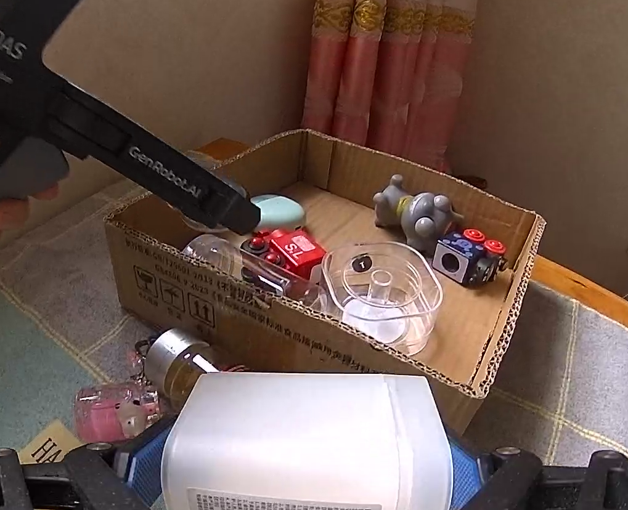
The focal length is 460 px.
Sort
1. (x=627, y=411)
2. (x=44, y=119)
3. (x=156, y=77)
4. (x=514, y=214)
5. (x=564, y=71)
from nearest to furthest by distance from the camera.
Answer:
1. (x=44, y=119)
2. (x=627, y=411)
3. (x=514, y=214)
4. (x=156, y=77)
5. (x=564, y=71)

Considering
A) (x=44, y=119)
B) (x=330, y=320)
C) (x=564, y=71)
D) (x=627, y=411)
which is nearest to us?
(x=44, y=119)

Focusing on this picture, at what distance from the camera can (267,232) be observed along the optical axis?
0.341 metres

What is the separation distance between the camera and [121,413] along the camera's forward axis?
0.734ft

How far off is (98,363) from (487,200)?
0.347 m

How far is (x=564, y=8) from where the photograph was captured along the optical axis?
38.24 inches

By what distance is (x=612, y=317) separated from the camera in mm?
388

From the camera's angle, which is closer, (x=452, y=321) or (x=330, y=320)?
(x=330, y=320)

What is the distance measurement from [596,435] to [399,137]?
2.228 feet

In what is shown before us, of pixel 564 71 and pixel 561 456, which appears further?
pixel 564 71

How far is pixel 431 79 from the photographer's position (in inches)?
36.79

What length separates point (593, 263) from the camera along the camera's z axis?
1.255 meters

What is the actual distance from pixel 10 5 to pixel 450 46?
98.2cm

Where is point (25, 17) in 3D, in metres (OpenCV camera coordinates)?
(-0.098, -0.087, 0.121)

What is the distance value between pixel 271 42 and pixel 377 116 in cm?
22.9

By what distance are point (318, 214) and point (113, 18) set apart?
30.5 cm

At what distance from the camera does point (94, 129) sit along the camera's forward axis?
155 mm

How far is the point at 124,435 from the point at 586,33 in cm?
132.7

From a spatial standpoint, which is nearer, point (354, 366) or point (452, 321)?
point (354, 366)

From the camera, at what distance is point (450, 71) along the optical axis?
0.962m

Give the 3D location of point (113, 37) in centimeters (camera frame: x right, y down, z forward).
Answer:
(-20.9, -23.9, 41.8)

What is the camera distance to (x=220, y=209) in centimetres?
18.1

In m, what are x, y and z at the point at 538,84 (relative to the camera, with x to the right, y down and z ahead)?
(0.620, -0.497, 1.112)
